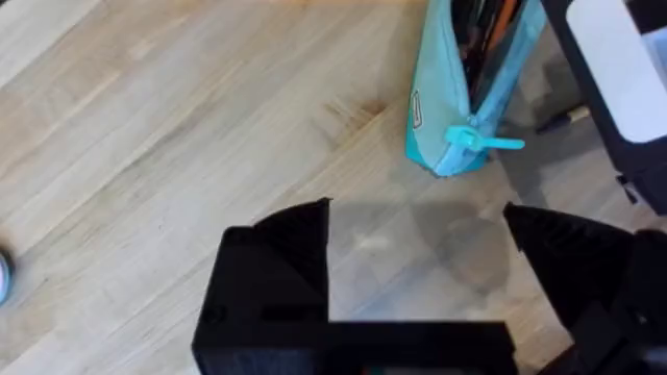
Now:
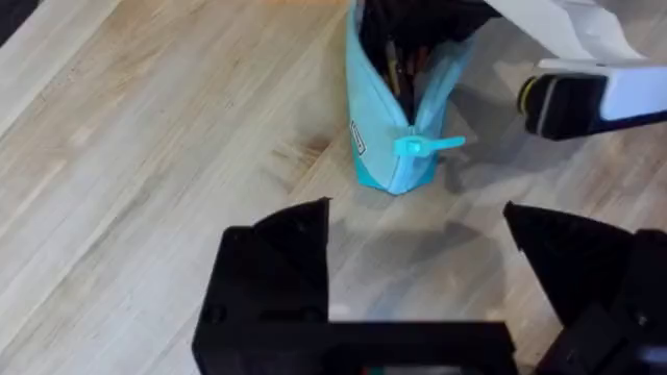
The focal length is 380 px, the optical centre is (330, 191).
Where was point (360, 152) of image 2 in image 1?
[415, 125]
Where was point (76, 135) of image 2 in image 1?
[135, 49]
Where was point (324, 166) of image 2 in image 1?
[374, 130]
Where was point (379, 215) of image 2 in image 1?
[419, 191]
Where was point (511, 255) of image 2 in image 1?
hidden
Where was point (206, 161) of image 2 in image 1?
[258, 101]
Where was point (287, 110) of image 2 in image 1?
[348, 65]
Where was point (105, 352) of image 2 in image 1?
[133, 262]
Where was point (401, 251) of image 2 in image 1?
[433, 231]
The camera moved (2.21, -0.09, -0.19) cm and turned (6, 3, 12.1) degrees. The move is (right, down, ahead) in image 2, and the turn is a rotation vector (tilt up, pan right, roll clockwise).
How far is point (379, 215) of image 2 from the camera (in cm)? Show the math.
In image 1: (419, 191)
Lens distortion: small
Corrected for the turn = (419, 191) rotated by (-6, -3, -12.1) degrees = (401, 214)
Parallax in x = 401 − 379 = 22 px
Pixels from centre = 401 − 330 = 71 px
Depth = (focal length × move right − pixels from centre × move ahead) ÷ parallax = (380 × 2.21 − 71 × (-0.19)) ÷ 22 = (839.8 − (-13.49)) ÷ 22 = 853.29 ÷ 22 = 38.8 cm
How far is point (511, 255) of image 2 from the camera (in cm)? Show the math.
In image 1: hidden, so can't triangulate
Depth by eye ≈ 37.2 cm
